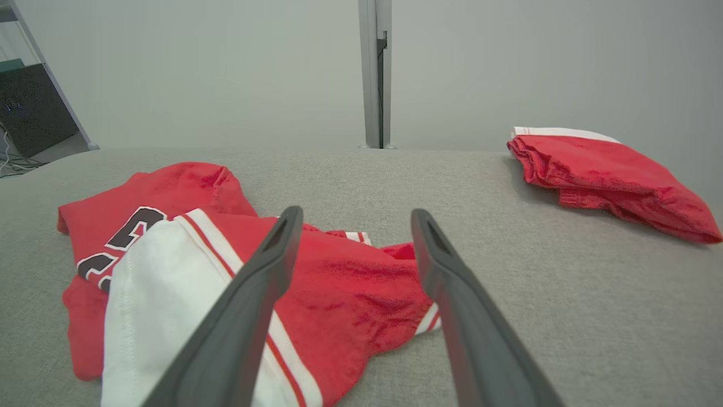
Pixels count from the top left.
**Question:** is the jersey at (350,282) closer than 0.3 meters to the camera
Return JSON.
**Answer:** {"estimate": true}

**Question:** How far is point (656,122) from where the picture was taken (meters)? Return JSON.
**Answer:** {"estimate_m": 0.539}

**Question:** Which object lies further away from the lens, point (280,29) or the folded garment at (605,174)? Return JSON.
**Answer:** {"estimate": "point (280,29)"}

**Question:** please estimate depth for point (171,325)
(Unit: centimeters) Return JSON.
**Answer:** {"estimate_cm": 14.9}

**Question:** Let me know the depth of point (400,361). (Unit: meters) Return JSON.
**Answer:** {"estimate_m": 0.161}

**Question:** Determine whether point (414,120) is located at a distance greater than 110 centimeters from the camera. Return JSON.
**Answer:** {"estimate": false}

